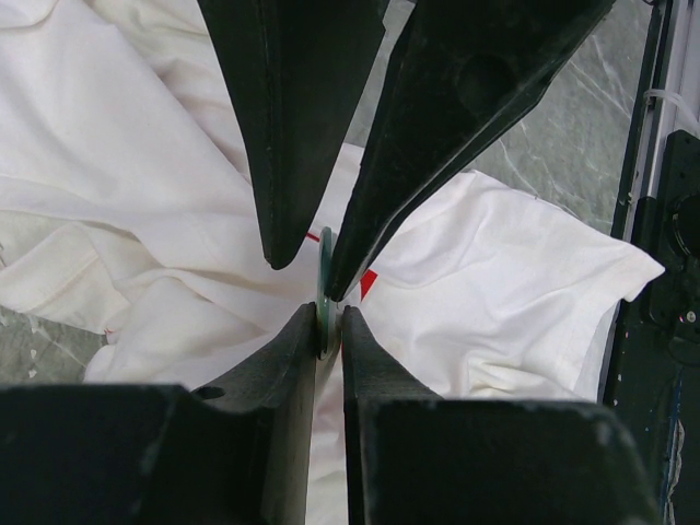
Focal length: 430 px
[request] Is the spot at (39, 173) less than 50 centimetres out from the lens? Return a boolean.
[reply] true
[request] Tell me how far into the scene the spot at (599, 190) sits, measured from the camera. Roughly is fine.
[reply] That's 38 centimetres.
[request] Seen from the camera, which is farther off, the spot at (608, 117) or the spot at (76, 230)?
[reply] Farther: the spot at (608, 117)
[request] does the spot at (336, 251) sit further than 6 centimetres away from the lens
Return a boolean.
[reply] true
